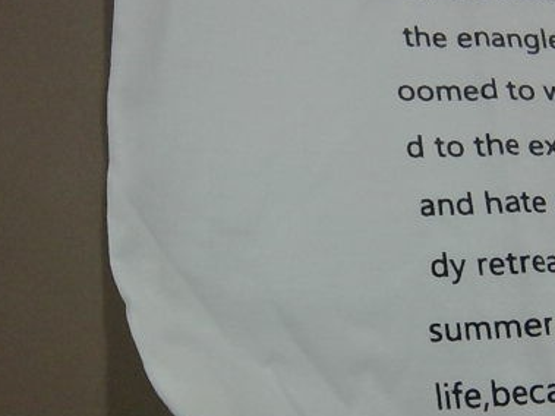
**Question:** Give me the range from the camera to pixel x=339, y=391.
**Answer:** ~22.2 centimeters

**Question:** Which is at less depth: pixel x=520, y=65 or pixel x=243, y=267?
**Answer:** pixel x=243, y=267

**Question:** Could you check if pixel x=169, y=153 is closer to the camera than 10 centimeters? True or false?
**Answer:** false

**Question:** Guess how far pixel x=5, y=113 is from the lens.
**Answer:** ~23.6 centimeters

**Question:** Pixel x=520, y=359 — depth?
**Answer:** ~23.3 centimeters

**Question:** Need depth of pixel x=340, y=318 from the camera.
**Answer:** ~22.9 centimeters

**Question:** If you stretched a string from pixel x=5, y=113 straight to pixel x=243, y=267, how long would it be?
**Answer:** ~9.7 centimeters

